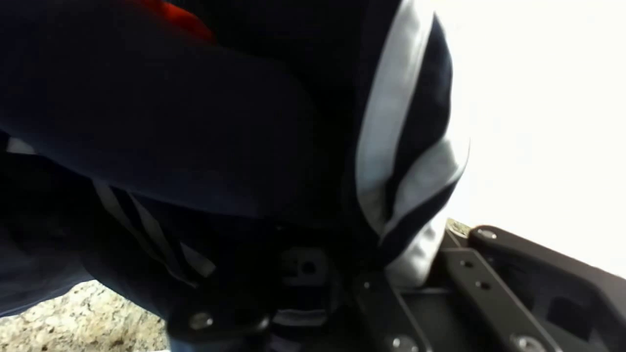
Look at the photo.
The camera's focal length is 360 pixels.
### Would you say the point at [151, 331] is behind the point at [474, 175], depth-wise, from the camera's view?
Nope

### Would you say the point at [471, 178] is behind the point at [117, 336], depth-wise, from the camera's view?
Yep

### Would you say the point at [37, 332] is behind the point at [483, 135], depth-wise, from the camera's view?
Nope

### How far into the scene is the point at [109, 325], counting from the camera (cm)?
Approx. 45.4 cm

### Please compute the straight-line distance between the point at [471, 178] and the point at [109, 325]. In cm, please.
Approx. 55.5 cm

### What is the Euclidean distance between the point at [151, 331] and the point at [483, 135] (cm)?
Approx. 56.8 cm

